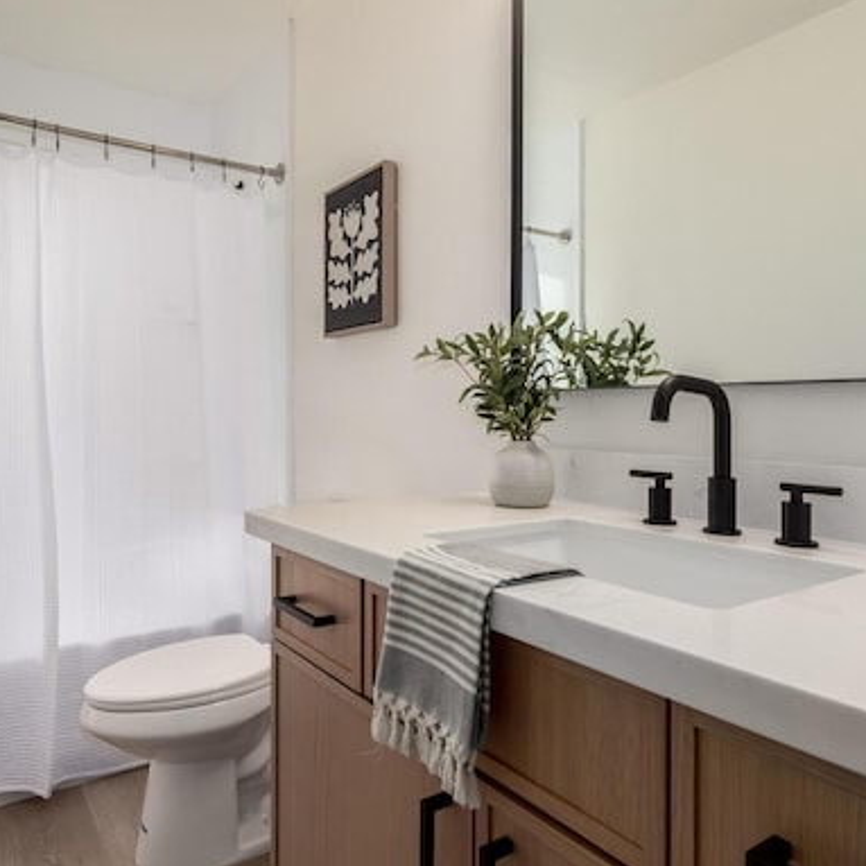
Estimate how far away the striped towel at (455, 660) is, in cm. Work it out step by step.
Opposite edges: (571, 567), (465, 808)
Physical span ~ 27.8 cm
Span in the image = sqrt((571 - 465)**2 + (808 - 567)**2) = 263 px
Focal length ~ 680 px
Depth = focal length * physical span / span in the image = 680 * 27.8 / 263 = 71.9 cm
